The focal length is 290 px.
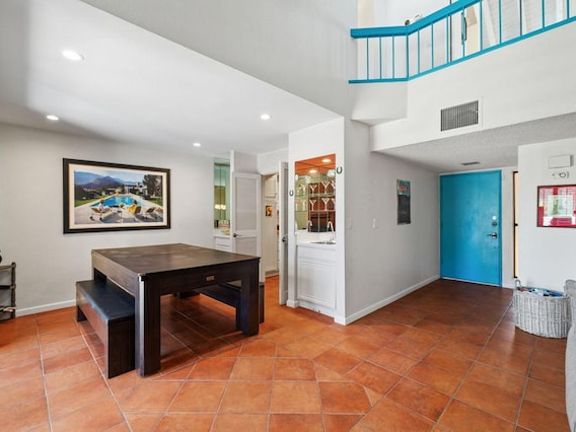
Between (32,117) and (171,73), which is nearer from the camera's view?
(171,73)

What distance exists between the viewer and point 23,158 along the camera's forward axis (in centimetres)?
366

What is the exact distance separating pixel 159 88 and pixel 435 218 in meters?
5.04

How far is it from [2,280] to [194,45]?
3.61 meters

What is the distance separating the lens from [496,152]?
3.73m

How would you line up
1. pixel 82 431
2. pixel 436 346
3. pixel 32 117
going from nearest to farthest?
pixel 82 431 → pixel 436 346 → pixel 32 117

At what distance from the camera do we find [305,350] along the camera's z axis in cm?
269

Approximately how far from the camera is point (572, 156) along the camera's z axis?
319 cm

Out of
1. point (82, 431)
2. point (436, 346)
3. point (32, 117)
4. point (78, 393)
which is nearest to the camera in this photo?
point (82, 431)

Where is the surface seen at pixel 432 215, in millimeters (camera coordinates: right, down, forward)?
(2692, -8, 5353)

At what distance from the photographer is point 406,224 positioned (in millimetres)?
4495

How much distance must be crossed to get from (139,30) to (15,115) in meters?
2.54

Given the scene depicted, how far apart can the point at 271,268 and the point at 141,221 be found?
8.69 ft

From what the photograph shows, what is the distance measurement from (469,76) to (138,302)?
365 centimetres

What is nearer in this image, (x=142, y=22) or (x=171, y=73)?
(x=142, y=22)

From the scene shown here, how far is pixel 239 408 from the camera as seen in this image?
1.88 meters

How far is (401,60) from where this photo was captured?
4329mm

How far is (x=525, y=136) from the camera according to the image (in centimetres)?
304

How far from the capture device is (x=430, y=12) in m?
4.65

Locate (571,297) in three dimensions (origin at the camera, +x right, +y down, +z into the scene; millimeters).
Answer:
(1868, 539, 1887)

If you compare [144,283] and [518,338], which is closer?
[144,283]

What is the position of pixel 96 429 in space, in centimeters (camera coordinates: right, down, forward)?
(-112, 125, 170)

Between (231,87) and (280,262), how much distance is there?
241 centimetres
